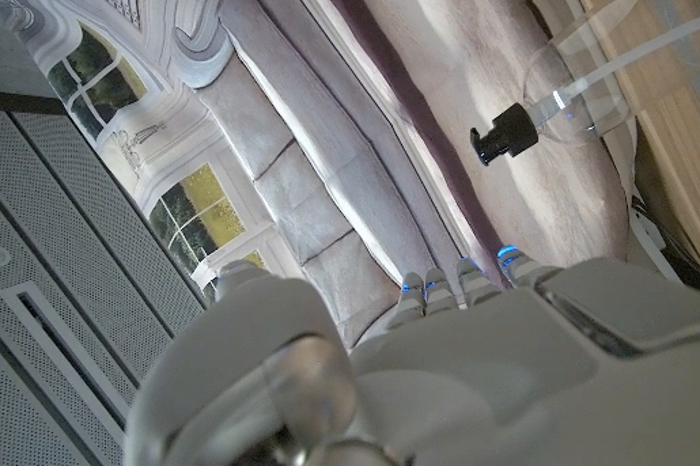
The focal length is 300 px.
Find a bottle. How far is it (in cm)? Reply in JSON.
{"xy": [571, 99], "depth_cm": 19.4}
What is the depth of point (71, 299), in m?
1.089
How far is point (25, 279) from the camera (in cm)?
101.1
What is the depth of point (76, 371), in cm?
99.8
